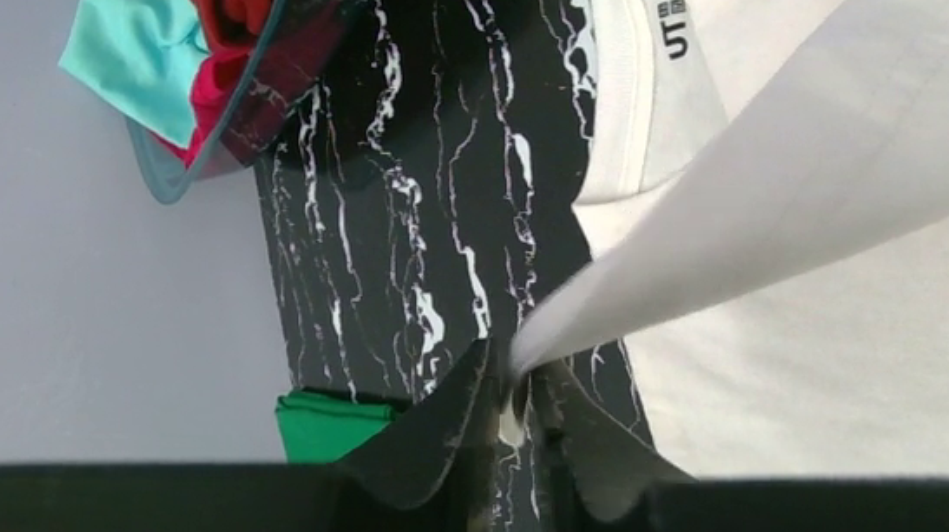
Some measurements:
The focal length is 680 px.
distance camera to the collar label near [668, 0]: 24.8 cm
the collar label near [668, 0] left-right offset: right: 5.4 cm
